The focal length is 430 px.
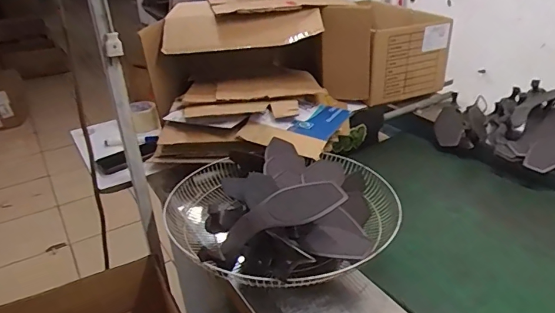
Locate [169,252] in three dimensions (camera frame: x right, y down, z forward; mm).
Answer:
(-462, 412, 1856)

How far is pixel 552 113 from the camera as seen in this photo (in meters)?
1.082

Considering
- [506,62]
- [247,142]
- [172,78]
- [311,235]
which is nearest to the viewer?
[311,235]

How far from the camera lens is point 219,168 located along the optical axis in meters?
1.017

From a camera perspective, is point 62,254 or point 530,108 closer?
point 530,108

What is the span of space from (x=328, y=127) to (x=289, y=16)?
0.395 m

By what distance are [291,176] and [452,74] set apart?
5.433 ft

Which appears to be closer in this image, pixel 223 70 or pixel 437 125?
pixel 437 125

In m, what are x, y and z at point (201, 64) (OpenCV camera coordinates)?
(-0.227, -0.274, 1.290)

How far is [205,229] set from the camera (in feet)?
2.751

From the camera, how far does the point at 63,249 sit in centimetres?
213.2

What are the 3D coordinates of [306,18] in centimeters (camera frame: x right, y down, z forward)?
(8.1, -39.1, 122.8)

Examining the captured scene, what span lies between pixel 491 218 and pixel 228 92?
0.699 meters

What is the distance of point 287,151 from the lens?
37.44 inches

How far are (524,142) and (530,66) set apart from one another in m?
1.105

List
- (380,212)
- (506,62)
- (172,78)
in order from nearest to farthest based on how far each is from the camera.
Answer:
(380,212), (172,78), (506,62)

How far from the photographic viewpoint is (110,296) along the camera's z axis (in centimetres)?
105.3

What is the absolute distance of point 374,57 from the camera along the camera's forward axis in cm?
126.1

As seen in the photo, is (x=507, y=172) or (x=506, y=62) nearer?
(x=507, y=172)

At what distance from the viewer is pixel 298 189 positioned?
71.1cm

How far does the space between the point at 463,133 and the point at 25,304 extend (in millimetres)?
1159

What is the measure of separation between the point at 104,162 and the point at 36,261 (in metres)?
1.295

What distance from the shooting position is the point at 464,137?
1.166 m
